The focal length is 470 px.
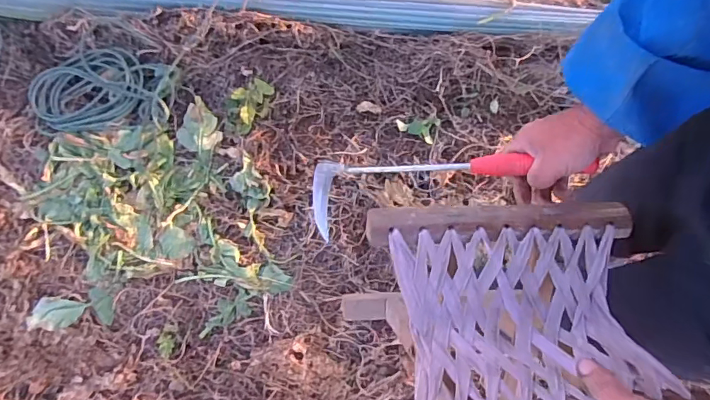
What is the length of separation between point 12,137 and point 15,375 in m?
0.593

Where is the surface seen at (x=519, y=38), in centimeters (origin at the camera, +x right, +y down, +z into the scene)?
(42.0, -41.3, 121.1)

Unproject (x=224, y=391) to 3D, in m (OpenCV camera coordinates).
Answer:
(-0.316, 0.465, 1.150)

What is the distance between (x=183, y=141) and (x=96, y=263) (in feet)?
1.229

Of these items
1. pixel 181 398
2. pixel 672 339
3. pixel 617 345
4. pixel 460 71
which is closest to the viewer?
pixel 617 345

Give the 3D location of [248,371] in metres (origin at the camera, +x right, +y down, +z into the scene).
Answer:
(-0.259, 0.417, 1.148)

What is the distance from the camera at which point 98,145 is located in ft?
3.999

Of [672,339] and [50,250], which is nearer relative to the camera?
[672,339]

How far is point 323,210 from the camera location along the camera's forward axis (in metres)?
0.625

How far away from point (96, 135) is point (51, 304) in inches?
16.97

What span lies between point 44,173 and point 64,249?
20.6 cm

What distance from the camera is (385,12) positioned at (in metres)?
1.220

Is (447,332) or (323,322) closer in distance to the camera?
(447,332)

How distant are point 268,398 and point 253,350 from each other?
0.118m

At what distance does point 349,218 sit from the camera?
1.226 meters

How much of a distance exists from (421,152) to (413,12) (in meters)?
0.359

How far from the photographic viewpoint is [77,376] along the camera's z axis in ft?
3.736

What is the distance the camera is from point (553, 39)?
1.200 metres

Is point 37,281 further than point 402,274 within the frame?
Yes

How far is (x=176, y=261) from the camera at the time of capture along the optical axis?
3.910 ft

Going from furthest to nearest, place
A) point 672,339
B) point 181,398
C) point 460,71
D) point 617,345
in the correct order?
1. point 460,71
2. point 181,398
3. point 672,339
4. point 617,345

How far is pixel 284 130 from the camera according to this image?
1.265m

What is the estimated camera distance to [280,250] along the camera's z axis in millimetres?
1222
